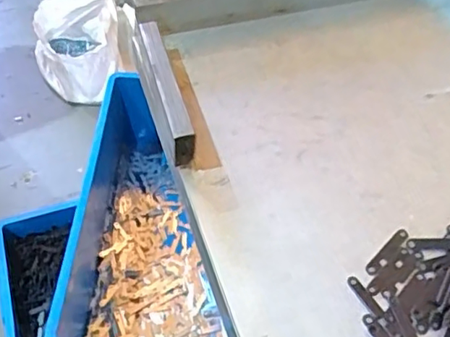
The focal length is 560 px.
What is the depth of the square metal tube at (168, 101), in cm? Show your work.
Edges: (151, 22), (189, 164)
Actual size ≈ 14.3 cm
Size in the image = √((189 − 151)² + (164 − 22)²) = 147 px
Distance = focal length × actual size / size in the image = 560 × 14.3 / 147 = 54.5 cm
